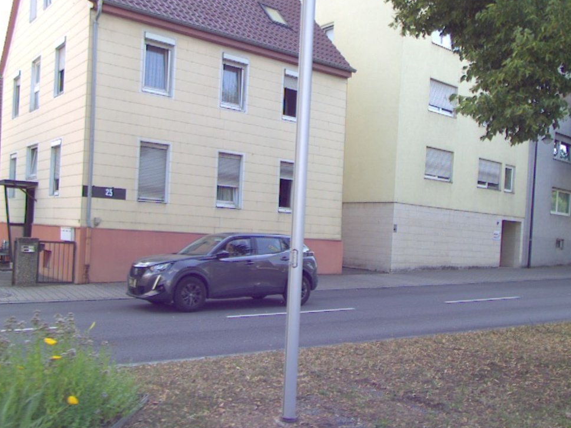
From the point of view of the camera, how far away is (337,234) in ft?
67.5

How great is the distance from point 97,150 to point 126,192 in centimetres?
131

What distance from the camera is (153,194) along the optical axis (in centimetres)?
1608

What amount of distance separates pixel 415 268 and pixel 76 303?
14.6 metres

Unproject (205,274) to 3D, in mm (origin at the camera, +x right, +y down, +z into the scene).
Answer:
(-1608, 1171, 11429)

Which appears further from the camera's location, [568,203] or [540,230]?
[568,203]

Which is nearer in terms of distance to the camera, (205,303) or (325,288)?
(205,303)

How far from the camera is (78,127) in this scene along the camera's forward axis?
1477cm

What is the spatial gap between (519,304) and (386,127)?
1121 centimetres

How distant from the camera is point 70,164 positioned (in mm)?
15130

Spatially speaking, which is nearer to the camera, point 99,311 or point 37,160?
point 99,311

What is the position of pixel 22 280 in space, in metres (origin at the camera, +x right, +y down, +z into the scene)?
(-6.49, 1.57, 13.80)

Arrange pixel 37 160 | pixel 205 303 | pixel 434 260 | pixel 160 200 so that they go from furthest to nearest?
pixel 434 260 > pixel 37 160 > pixel 160 200 > pixel 205 303

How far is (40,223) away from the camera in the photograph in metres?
16.9

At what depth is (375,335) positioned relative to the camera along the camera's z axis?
7.74m

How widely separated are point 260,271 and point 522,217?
21.1 meters

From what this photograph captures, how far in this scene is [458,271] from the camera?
22.7 m

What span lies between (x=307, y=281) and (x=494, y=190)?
1734 centimetres

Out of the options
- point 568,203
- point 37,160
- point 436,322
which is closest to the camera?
point 436,322

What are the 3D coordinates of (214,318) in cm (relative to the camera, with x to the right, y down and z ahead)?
(-123, 174, 994)

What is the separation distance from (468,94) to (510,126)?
0.57 meters

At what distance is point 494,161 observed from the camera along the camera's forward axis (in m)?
27.6

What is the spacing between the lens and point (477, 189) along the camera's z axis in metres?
26.6
